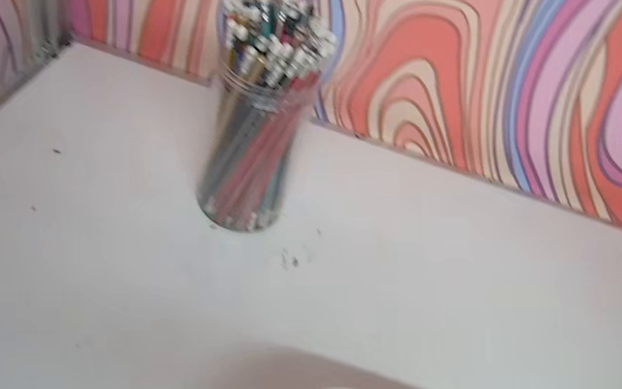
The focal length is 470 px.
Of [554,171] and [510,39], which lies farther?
[554,171]

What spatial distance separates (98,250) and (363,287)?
0.227 meters

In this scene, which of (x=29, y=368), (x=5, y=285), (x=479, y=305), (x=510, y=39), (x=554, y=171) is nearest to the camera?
(x=29, y=368)

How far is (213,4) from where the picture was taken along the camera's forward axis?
547 millimetres

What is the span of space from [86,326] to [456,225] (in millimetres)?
372

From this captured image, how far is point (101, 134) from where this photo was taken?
0.470 meters

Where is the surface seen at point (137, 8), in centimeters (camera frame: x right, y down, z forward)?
(-20.7, -20.9, 56.0)

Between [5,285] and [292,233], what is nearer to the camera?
[5,285]

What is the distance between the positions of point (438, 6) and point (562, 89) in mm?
176

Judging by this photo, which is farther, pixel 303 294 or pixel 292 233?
pixel 292 233

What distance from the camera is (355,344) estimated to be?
1.270 ft

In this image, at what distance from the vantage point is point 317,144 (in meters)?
0.549

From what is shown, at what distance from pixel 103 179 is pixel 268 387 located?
9.15 inches

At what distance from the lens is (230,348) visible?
0.358m

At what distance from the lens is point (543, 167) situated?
612mm

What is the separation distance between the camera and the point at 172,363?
13.36 inches

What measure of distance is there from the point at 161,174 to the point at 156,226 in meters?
0.061

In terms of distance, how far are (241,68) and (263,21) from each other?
3.5 cm

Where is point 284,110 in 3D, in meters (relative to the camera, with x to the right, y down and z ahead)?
(-0.020, -0.059, 0.350)

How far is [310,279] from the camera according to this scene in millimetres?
418

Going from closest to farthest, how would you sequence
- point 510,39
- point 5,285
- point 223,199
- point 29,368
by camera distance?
point 29,368 → point 5,285 → point 223,199 → point 510,39

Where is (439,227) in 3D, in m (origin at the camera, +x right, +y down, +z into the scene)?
(0.138, 0.032, 0.509)

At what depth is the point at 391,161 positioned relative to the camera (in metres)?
0.568
